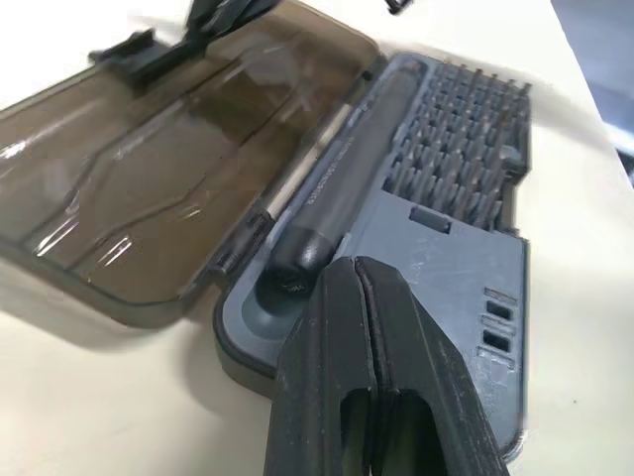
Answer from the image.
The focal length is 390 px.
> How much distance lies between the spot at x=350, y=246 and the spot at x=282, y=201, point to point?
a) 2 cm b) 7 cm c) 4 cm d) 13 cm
c
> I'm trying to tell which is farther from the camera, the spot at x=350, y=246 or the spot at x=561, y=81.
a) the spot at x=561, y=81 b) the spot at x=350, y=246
a
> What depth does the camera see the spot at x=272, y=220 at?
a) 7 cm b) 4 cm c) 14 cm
c
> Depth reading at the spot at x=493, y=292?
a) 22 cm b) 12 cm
b
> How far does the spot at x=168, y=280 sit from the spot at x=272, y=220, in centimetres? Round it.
4 cm.
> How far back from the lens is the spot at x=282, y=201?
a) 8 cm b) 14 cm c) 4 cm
b
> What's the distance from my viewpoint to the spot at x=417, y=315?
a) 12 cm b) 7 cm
b
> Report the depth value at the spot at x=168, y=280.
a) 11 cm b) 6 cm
a
